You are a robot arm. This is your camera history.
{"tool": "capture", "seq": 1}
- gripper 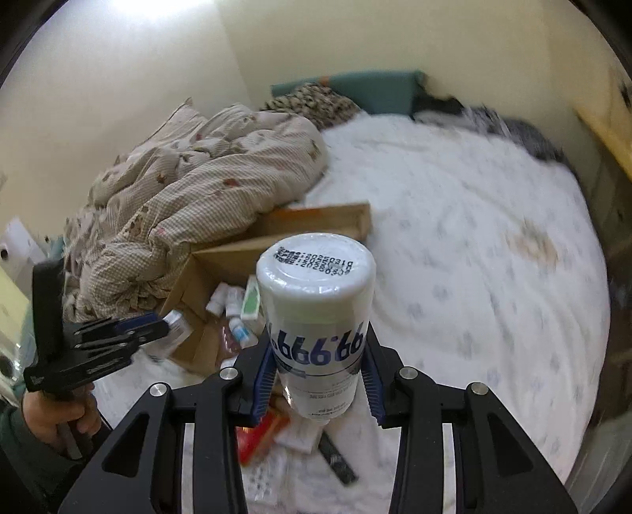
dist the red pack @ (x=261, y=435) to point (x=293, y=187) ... 49 cm
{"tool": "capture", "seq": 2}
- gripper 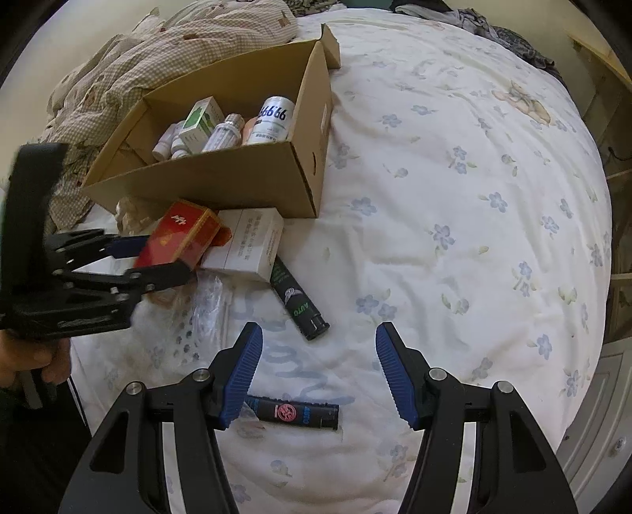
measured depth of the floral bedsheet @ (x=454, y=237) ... 18 cm
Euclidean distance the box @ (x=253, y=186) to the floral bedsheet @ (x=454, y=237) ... 17 cm
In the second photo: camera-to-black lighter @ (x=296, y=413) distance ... 14 cm
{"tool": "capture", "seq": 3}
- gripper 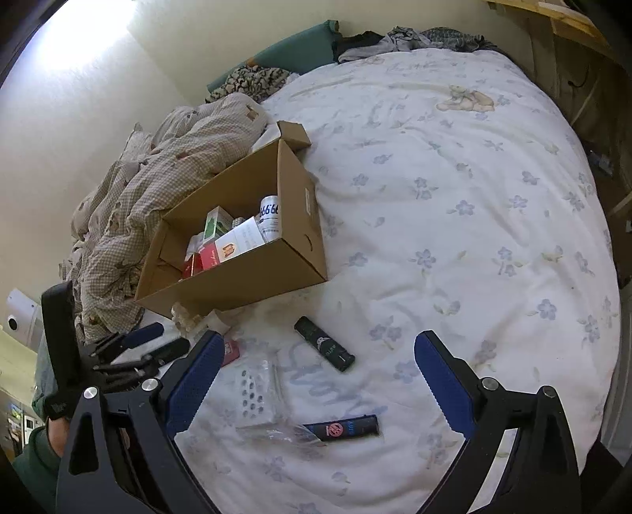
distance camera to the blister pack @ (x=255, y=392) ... 23 cm
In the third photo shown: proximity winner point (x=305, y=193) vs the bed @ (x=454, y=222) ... the bed @ (x=454, y=222)
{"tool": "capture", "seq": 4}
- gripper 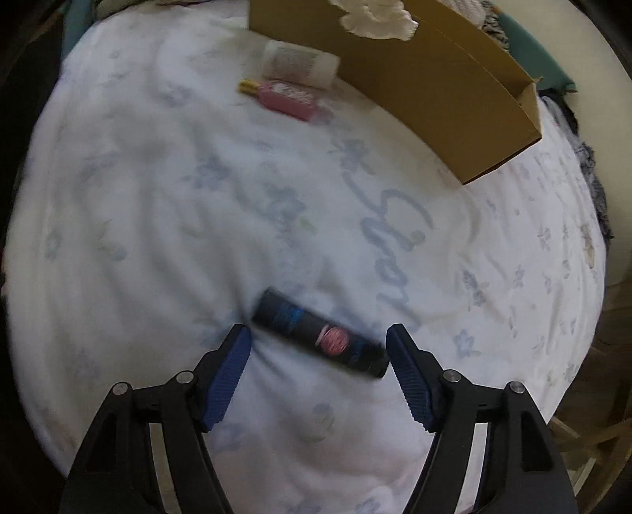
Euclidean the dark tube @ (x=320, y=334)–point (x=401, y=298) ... 5 cm
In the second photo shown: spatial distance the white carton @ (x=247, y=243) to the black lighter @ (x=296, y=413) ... 13 cm
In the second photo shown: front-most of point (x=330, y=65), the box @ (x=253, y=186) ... the box @ (x=253, y=186)
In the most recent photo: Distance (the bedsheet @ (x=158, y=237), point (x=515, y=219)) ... 30 cm
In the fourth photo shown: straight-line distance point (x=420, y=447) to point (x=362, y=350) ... 10 cm
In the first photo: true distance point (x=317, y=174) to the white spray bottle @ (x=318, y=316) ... 61 cm
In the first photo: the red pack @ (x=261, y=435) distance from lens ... 22 cm
